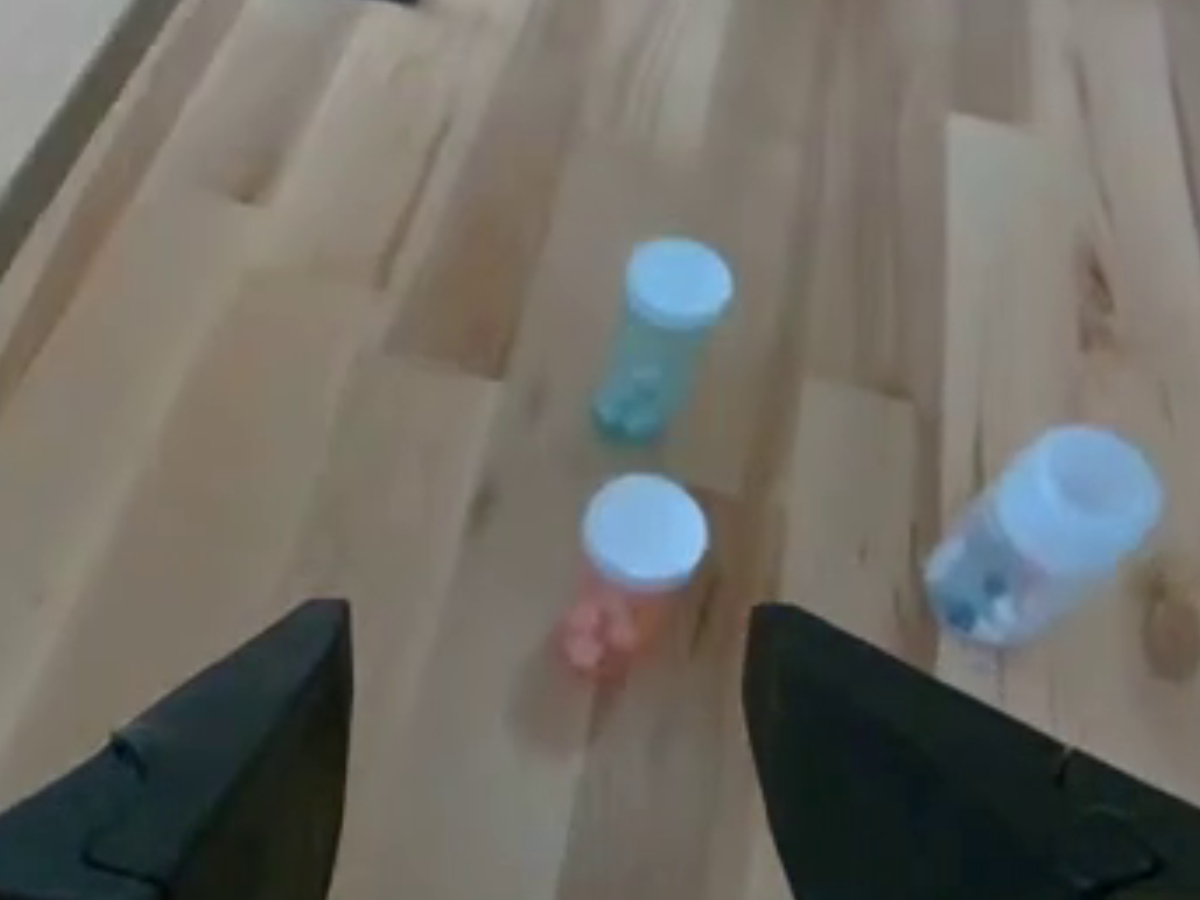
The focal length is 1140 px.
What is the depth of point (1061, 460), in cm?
26.7
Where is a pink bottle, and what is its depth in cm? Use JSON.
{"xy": [641, 520], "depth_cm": 24.9}
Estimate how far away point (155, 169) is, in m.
0.375
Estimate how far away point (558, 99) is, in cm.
41.0
